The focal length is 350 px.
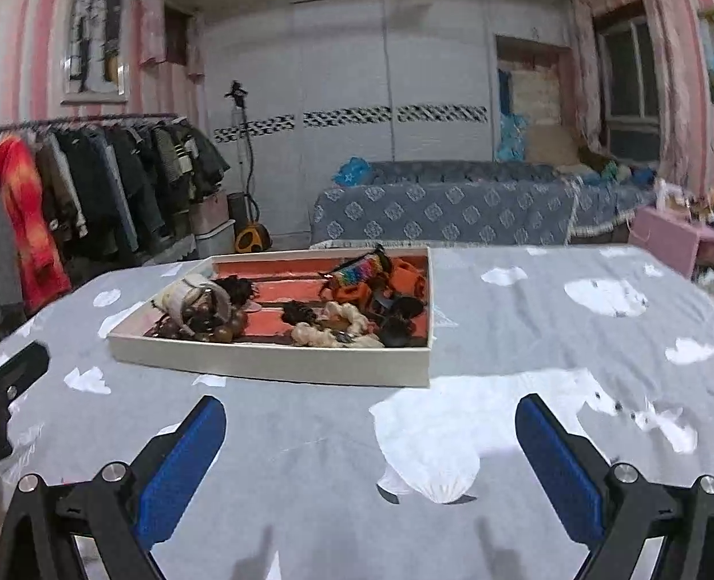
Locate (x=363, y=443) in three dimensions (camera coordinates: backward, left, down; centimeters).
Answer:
(-20.9, -0.3, 9.6)

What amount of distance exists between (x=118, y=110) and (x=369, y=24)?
95.64 inches

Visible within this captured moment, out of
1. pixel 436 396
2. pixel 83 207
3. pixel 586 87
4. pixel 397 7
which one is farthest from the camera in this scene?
pixel 397 7

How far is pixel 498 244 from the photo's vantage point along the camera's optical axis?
1.567 m

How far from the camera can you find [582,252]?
1.544 feet

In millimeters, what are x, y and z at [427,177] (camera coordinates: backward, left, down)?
(-2872, -593, -967)

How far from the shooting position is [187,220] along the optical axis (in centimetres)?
260.2

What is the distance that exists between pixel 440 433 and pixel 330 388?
0.094m

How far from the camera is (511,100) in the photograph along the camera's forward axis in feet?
9.979

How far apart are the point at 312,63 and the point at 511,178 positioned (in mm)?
2204

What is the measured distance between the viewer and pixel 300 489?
17.6 cm

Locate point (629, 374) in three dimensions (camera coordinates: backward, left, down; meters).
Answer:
(-0.216, -0.219, 0.067)

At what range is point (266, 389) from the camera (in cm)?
26.7

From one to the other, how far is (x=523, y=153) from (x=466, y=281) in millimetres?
3435

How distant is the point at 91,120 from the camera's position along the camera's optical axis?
56.44 inches

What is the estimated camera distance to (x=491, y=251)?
508mm

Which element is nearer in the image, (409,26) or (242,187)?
(409,26)

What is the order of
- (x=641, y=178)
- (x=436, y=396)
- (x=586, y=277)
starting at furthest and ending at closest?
1. (x=641, y=178)
2. (x=586, y=277)
3. (x=436, y=396)

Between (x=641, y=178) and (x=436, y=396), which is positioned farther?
(x=641, y=178)

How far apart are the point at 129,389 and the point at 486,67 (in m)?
3.780

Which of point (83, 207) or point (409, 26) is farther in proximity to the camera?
point (409, 26)

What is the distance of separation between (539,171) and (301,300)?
3.179 meters

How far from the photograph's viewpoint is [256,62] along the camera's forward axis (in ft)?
9.772
